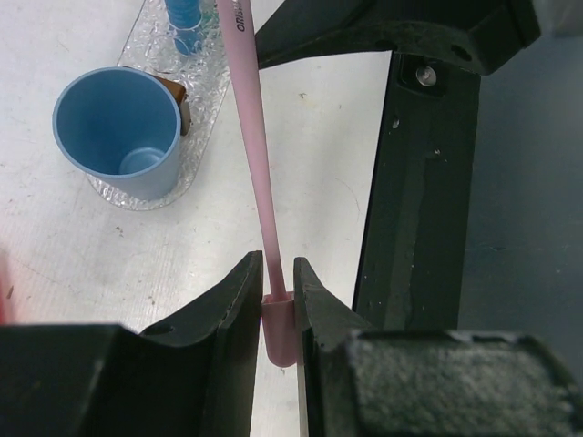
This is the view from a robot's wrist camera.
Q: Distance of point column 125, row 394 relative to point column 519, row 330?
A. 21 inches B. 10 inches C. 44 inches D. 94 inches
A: A
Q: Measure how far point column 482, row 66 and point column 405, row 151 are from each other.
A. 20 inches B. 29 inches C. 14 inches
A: C
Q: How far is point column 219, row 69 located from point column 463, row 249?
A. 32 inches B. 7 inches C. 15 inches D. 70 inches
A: C
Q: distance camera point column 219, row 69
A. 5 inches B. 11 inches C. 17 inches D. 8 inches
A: C
